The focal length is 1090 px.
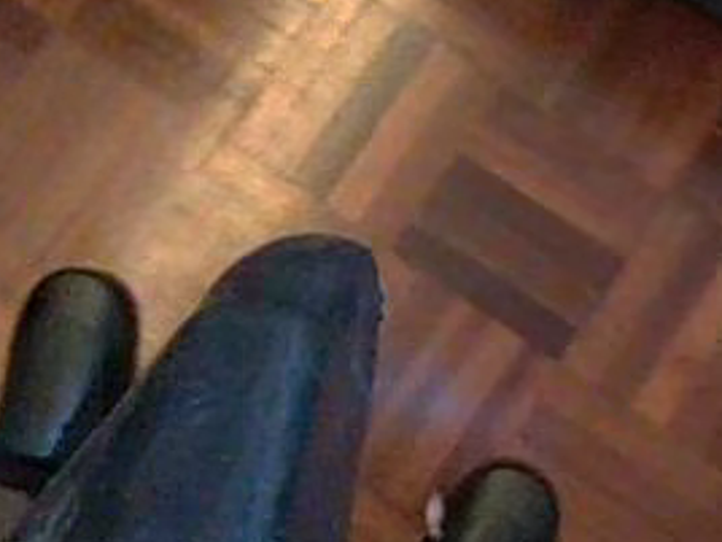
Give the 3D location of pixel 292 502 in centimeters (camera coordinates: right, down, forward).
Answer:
(-0.4, 1.3, 6.6)

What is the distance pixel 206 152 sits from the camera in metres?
0.691

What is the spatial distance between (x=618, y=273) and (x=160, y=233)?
0.284 meters

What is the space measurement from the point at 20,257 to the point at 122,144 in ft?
0.306

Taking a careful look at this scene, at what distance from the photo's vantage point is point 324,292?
82 mm

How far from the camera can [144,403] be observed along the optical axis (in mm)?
71

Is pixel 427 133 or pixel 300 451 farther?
pixel 427 133

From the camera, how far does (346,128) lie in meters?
0.681

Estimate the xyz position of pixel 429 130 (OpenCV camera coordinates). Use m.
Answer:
(0.043, -0.088, 0.674)

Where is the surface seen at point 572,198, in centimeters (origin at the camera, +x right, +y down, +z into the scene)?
(13.1, -4.6, 66.4)

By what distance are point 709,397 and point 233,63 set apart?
1.189 feet

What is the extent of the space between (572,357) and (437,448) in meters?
0.100

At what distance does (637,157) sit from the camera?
0.656 m

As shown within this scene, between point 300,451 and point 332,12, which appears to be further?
point 332,12

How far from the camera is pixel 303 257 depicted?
88 mm

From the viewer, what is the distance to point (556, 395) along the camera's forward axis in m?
0.666

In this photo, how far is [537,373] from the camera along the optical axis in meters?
0.668

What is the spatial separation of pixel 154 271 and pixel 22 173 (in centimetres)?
10.3

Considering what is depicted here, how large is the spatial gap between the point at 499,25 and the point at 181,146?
211mm

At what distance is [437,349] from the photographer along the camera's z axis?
677 mm
